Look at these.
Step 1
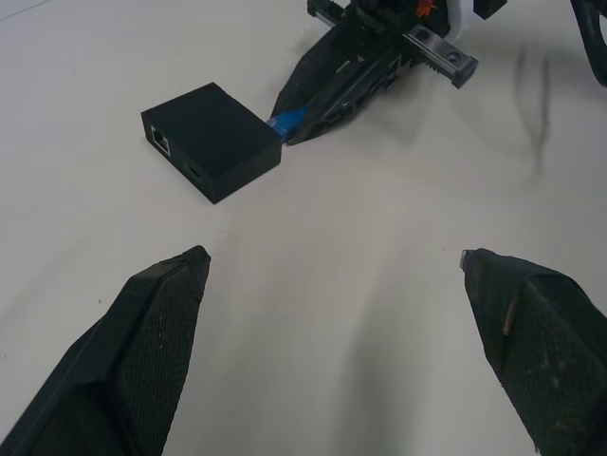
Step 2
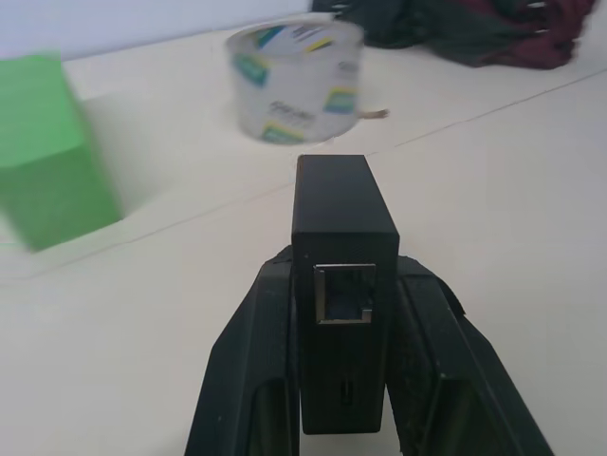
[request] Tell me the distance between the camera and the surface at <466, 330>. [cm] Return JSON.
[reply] {"estimate_cm": 6}
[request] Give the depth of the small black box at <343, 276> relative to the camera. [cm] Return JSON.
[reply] {"estimate_cm": 7}
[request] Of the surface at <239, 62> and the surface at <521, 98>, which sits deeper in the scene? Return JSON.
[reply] {"estimate": "surface at <521, 98>"}
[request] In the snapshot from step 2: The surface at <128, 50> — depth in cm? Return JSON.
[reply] {"estimate_cm": 47}
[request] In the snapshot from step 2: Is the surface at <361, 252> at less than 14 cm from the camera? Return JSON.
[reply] {"estimate": true}
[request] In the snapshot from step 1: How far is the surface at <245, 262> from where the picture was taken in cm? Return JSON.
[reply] {"estimate_cm": 16}
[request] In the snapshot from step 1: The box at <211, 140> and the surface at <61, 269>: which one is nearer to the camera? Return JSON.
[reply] {"estimate": "surface at <61, 269>"}
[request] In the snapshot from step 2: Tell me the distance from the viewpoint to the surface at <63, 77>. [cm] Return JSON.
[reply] {"estimate_cm": 25}
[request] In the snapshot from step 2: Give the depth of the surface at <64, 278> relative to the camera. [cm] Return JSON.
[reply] {"estimate_cm": 18}
